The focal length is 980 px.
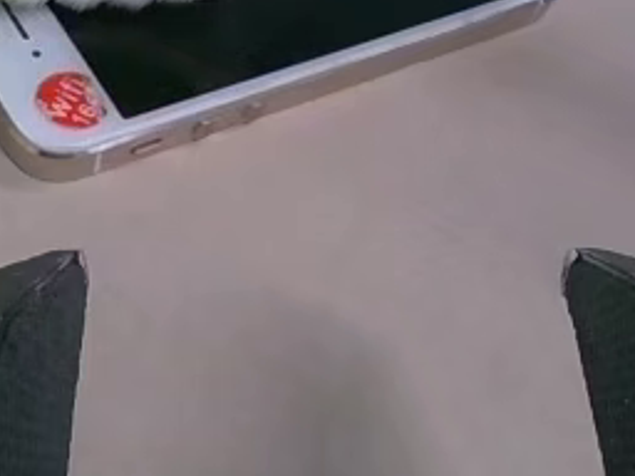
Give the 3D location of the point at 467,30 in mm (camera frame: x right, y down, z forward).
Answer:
(27, -38, 184)

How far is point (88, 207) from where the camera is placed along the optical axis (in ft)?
0.470

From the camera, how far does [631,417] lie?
90 millimetres

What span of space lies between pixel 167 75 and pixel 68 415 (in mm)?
73

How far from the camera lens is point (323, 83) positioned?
166 mm

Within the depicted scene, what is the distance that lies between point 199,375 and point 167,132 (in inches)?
1.56

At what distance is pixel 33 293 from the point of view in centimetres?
8.4

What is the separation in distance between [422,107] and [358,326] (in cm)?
5.0

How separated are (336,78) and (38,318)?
0.095 metres

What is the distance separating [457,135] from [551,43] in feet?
0.120

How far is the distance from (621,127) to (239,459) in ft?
0.336

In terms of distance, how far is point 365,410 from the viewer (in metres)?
0.135

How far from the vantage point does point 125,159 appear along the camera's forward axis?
5.80 inches

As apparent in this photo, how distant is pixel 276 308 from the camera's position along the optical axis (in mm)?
142

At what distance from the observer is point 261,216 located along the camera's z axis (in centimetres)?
15.1

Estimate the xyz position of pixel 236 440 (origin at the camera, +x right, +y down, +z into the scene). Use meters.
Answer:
(-0.011, 0.026, 0.127)

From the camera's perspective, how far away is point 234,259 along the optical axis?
5.70 inches

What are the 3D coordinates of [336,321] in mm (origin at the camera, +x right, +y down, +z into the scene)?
(3, 12, 143)
